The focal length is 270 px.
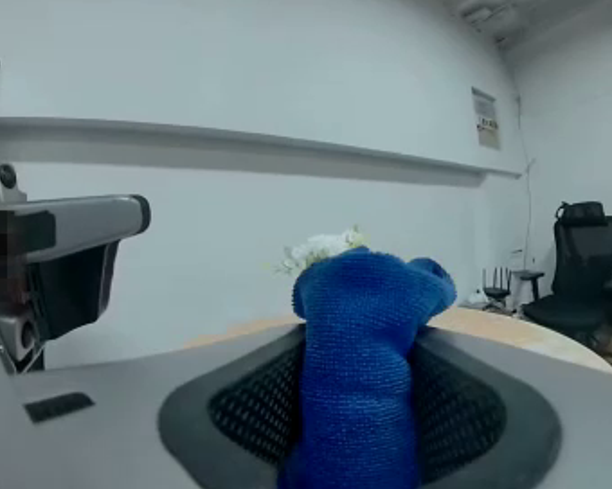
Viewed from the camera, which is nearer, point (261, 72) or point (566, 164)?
point (261, 72)

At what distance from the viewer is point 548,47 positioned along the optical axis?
156.8cm

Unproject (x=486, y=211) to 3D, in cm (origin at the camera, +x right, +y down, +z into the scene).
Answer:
(160.2, -25.5, 205.9)

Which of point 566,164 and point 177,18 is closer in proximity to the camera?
point 177,18

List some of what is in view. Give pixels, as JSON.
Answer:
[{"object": "cloth", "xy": [357, 412]}]

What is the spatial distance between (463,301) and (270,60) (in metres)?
2.191

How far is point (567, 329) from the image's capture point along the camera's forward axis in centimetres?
106.7

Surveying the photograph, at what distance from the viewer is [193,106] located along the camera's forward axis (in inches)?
41.98

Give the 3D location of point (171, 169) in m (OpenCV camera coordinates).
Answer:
(-0.628, -0.322, 1.201)

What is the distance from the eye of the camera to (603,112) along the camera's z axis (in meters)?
1.293

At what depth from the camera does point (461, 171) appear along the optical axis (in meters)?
1.947

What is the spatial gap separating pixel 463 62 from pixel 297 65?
1.630 m

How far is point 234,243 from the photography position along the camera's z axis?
133.0cm

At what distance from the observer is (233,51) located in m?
1.092

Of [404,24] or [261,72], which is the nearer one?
[261,72]

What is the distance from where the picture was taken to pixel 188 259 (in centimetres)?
125.2

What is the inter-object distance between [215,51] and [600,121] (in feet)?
10.010

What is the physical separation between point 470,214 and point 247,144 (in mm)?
1839
